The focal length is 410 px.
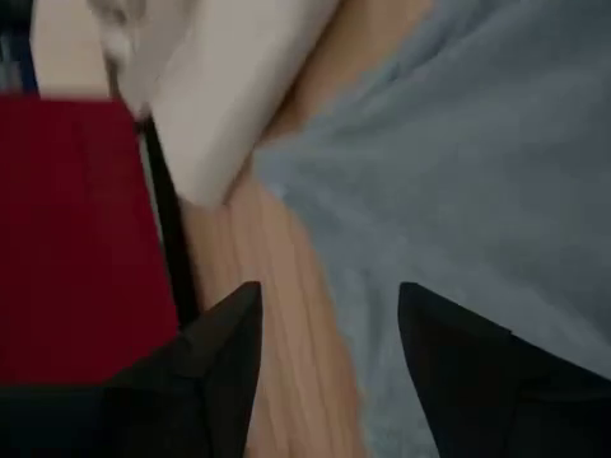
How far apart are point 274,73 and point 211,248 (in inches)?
8.96

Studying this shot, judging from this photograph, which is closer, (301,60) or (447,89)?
(447,89)

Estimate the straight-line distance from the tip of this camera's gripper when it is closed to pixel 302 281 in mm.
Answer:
209

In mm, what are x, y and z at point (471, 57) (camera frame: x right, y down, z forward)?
(76, -78, 189)

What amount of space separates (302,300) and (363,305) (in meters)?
0.067

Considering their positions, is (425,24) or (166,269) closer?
(425,24)

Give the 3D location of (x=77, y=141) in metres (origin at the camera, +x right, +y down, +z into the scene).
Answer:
(-0.240, -0.092, 0.427)

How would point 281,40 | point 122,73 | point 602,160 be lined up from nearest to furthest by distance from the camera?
point 602,160
point 281,40
point 122,73

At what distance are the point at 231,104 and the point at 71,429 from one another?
28.6 cm

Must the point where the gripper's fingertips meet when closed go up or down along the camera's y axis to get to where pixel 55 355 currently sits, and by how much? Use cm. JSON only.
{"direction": "down", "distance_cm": 9.4}

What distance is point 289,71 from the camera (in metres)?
0.266

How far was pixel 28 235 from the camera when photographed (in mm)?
376

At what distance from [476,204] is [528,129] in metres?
0.040

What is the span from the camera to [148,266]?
1.435ft

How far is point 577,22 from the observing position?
0.155 meters

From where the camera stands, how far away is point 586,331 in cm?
16.4

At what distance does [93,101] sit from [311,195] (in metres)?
0.309

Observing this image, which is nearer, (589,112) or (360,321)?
(589,112)

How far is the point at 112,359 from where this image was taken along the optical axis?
39.0 centimetres

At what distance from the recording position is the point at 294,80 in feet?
0.954

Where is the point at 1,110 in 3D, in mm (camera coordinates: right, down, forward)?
(-296, -116, 393)

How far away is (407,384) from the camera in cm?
24.3

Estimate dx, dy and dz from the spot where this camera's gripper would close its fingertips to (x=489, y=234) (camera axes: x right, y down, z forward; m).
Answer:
(0.077, -0.017, 0.083)

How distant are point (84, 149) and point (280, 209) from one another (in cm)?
24.5

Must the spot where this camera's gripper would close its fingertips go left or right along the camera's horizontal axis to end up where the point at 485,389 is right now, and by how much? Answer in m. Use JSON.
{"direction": "right", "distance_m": 0.021}

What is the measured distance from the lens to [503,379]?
62mm

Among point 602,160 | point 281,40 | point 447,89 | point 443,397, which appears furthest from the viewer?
point 281,40
